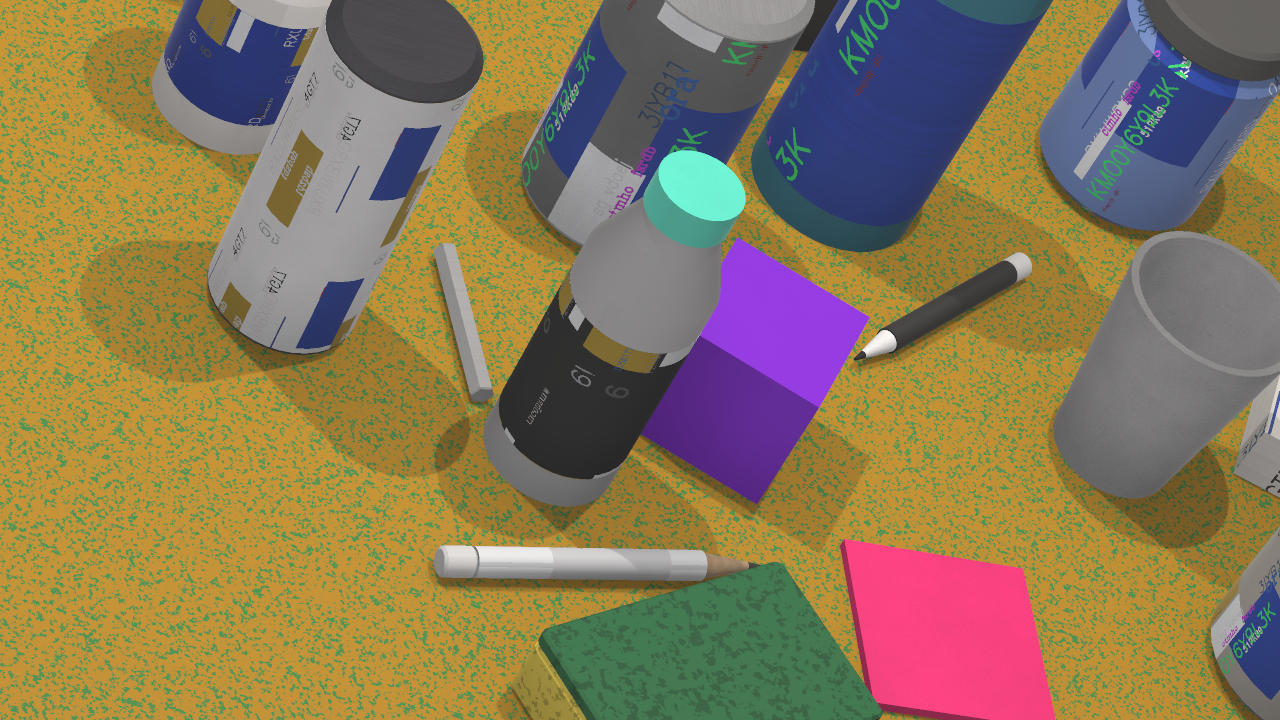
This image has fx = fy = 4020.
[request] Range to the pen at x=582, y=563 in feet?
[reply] ~4.4 feet
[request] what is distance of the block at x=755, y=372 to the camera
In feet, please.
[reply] ~4.4 feet
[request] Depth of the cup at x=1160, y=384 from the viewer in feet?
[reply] ~4.6 feet
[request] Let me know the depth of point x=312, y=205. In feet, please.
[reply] ~4.3 feet
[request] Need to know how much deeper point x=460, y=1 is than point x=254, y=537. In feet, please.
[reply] ~0.7 feet
